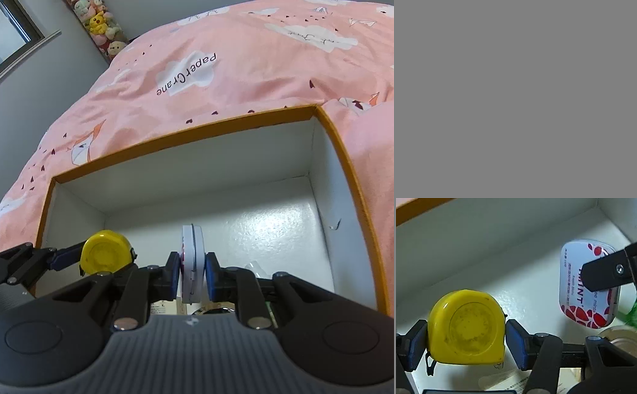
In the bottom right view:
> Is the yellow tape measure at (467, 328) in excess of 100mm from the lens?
yes
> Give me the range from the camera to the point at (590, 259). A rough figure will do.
about 149mm
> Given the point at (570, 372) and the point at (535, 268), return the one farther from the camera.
the point at (535, 268)
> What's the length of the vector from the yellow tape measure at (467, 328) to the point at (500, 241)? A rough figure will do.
about 131mm
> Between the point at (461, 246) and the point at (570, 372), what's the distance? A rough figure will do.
about 148mm
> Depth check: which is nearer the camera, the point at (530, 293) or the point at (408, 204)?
the point at (408, 204)
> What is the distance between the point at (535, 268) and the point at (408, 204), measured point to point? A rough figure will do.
about 147mm
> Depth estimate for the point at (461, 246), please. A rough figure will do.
about 217mm
